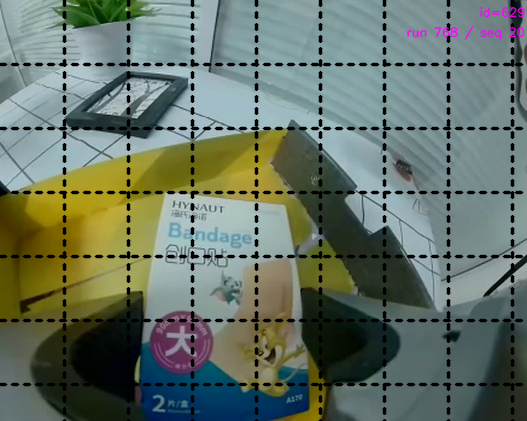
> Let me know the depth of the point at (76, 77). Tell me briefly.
Maybe 7.1 inches.
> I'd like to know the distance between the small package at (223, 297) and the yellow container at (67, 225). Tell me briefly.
4.9 inches
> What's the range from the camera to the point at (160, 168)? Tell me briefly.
About 4.3 inches from the camera.
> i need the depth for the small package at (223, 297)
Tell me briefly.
Roughly 3.9 inches.
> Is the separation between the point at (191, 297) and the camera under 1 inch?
Nope
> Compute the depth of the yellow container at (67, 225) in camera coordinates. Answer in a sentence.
I'd estimate 3.3 inches.
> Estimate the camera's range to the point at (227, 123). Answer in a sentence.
It's roughly 8.4 inches from the lens.
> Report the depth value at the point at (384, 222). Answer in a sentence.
I'd estimate 8.4 inches.
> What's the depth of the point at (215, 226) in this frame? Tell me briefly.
Depth: 4.4 inches.
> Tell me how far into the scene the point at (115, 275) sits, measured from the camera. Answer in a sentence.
I'd estimate 3.4 inches.
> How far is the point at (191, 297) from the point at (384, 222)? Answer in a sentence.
I get 9.0 inches.
